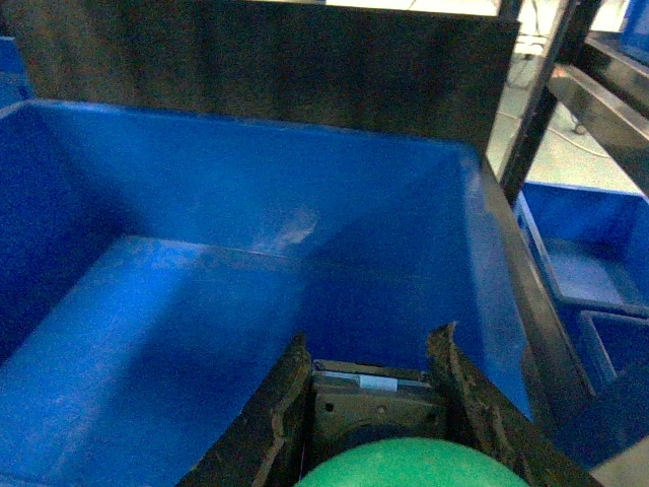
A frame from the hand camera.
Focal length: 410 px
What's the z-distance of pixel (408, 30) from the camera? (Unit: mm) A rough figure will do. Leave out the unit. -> 344
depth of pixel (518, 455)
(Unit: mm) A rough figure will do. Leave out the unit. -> 63
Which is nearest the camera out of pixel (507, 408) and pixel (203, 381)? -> pixel (507, 408)
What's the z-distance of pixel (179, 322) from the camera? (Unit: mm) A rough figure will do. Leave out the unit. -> 423
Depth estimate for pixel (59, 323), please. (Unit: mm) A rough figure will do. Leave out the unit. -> 418
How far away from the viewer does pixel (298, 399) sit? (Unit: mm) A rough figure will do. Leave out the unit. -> 76
